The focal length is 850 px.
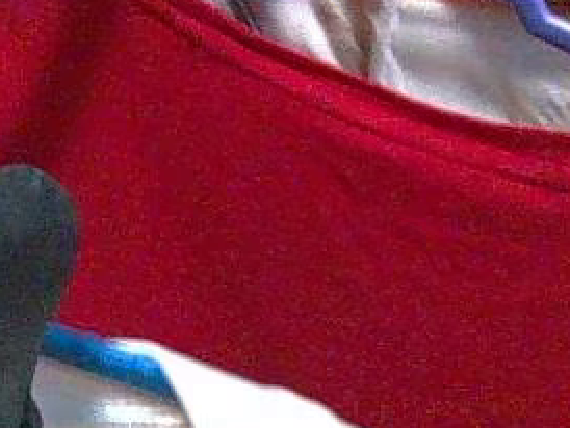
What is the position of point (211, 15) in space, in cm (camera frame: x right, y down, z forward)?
(-2.4, -6.4, 27.0)

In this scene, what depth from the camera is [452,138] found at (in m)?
0.249

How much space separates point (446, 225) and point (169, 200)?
0.102 m

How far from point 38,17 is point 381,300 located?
0.514ft

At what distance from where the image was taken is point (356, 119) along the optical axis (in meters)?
0.259

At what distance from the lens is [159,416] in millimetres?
141

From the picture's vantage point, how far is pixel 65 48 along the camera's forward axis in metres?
0.298

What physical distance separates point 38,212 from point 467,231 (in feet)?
0.596

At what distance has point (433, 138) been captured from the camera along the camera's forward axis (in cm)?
25.1

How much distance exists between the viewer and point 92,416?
14.3 cm

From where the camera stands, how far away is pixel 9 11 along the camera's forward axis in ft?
0.987

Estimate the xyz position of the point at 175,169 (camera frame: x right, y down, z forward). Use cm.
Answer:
(-3.8, -1.5, 29.8)

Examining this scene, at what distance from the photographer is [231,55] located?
0.272 meters

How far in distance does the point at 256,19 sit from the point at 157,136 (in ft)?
0.184

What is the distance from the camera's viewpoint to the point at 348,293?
27.8 cm

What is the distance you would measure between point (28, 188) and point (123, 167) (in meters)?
0.219

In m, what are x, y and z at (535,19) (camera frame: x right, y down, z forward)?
(0.073, -0.056, 0.242)
